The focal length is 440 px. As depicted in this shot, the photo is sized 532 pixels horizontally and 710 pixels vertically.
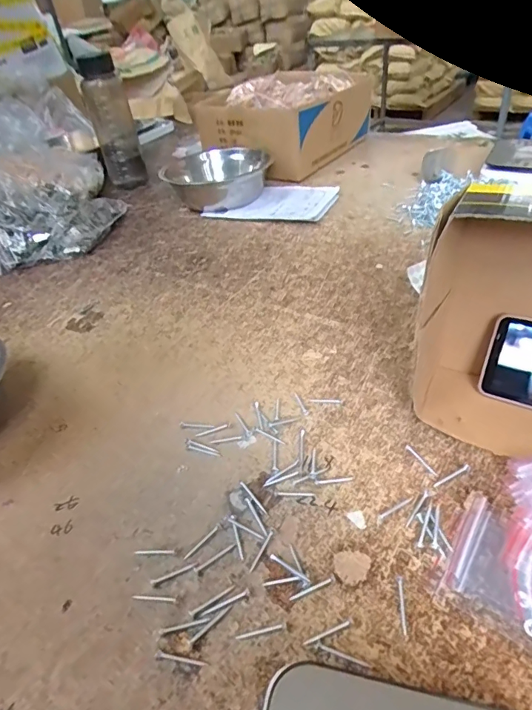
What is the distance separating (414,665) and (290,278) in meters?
0.462

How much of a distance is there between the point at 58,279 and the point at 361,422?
1.696 ft

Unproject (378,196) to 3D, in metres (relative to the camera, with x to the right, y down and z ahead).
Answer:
(0.207, -0.291, 0.817)

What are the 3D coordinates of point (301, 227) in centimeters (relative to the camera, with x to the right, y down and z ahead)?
(5.9, -21.3, 73.9)

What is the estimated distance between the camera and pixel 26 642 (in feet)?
0.966

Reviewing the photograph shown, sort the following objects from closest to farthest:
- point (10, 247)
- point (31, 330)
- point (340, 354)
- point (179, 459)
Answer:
point (179, 459) → point (340, 354) → point (31, 330) → point (10, 247)

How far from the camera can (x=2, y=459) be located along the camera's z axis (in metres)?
0.418

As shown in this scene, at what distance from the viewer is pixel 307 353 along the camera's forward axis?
0.493 meters

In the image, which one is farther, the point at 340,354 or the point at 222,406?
the point at 340,354

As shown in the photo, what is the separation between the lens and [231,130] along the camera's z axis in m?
0.904

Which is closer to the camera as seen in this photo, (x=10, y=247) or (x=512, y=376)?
(x=512, y=376)

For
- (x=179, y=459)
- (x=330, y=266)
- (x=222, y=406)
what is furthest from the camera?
(x=330, y=266)

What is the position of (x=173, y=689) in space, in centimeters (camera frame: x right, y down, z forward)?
(-5.6, 20.2, 26.8)

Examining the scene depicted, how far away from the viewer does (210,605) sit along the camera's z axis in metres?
0.302

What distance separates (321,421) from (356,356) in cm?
9.9

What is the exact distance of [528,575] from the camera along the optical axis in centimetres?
29.4

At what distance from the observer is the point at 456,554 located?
0.309 m

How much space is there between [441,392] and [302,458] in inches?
5.79

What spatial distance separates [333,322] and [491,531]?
28.3 cm

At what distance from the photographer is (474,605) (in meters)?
0.287

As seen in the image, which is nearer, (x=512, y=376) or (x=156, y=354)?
(x=512, y=376)

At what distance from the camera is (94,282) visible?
2.169 ft

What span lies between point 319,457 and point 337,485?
0.031 m
